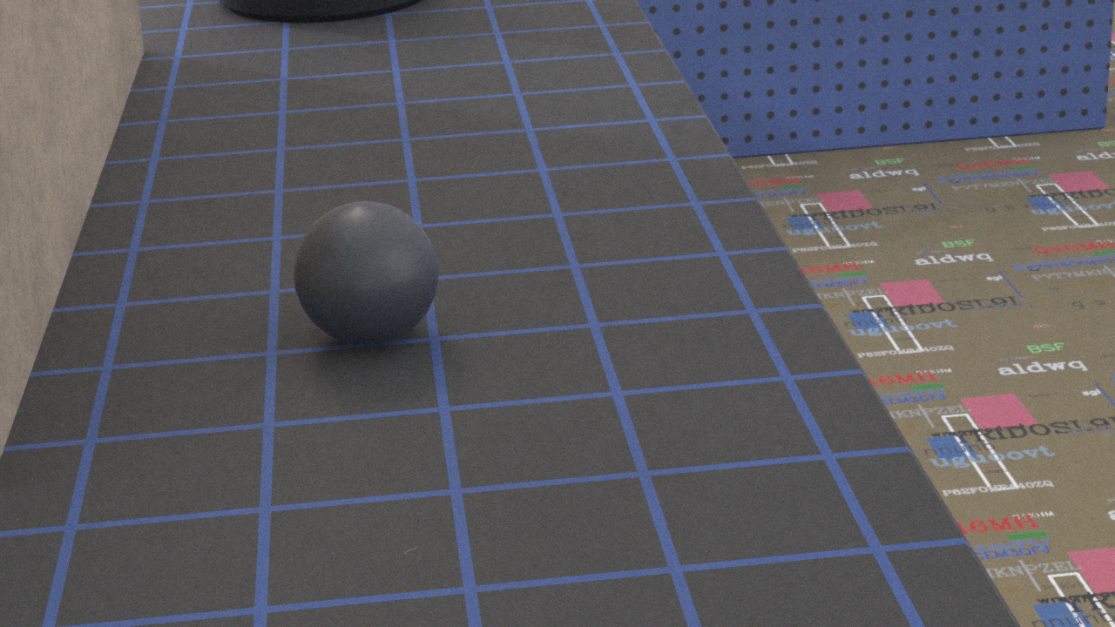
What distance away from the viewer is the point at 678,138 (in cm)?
70.5

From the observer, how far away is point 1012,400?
1.91 m

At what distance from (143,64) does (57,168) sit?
0.22 metres

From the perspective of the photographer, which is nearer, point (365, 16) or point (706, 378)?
point (706, 378)

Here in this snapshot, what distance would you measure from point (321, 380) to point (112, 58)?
268mm

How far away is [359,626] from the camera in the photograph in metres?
0.42

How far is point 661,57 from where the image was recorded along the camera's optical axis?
2.627 feet

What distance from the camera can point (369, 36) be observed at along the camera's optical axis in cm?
85.1

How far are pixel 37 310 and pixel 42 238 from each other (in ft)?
0.09

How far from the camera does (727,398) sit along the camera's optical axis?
0.51 m

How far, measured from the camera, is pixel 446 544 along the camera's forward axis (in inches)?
17.64

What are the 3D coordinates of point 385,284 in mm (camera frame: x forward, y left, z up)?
(529, 46, 8)

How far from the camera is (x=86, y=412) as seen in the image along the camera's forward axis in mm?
520

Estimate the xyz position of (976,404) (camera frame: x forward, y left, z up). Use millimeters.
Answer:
(1904, -403, -88)

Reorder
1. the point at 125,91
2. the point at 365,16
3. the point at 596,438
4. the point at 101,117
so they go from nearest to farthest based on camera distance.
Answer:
the point at 596,438
the point at 101,117
the point at 125,91
the point at 365,16

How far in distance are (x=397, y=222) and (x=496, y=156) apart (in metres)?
0.17

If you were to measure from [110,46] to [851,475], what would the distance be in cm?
39.1

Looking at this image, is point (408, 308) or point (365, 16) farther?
point (365, 16)

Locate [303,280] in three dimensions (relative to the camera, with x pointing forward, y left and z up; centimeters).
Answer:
(53.5, 6.9, 0.9)

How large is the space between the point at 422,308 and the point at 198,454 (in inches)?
3.09

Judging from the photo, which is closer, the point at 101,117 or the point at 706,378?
the point at 706,378

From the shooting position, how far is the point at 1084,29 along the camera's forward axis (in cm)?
257.7

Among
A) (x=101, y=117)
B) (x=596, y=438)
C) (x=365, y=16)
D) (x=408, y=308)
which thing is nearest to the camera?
(x=596, y=438)
